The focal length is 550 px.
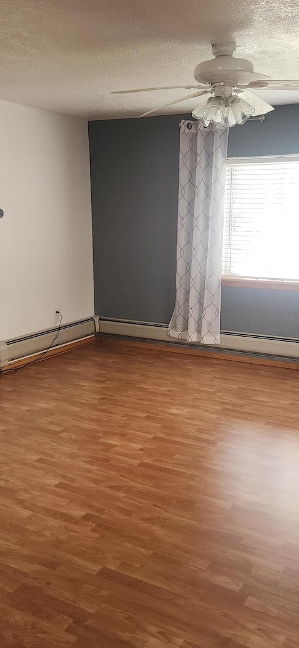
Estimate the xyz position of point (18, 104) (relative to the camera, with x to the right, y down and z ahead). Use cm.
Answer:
(-119, -199, 506)

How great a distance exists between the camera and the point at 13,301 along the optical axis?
5.22m

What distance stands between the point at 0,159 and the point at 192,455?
3.15 m

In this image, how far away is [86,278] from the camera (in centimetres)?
634

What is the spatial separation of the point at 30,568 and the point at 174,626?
26.5 inches

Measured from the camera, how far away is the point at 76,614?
80.1 inches

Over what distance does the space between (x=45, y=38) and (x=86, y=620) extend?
2.84m

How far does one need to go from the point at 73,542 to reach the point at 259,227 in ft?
12.2

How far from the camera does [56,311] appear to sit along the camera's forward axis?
587 centimetres

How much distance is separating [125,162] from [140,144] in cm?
25

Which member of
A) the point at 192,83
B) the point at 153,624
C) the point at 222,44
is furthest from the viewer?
the point at 192,83

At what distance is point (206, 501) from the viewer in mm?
2858

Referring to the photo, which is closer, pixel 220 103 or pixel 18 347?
pixel 220 103

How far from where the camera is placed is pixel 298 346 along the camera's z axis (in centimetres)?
524

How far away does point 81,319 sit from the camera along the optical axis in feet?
20.6

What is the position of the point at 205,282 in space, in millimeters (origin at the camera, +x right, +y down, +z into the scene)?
(557, -415, 5529)

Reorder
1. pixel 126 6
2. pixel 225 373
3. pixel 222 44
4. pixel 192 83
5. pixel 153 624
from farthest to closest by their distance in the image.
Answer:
pixel 225 373 → pixel 192 83 → pixel 222 44 → pixel 126 6 → pixel 153 624

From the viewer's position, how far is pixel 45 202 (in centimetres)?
556

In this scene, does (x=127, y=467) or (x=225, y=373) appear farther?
(x=225, y=373)

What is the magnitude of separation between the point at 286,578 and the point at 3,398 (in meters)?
2.79

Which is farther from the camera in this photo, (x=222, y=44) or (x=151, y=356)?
(x=151, y=356)

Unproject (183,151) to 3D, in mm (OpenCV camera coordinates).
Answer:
(331, -1686, 5461)

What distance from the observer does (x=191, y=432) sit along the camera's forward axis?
12.3ft
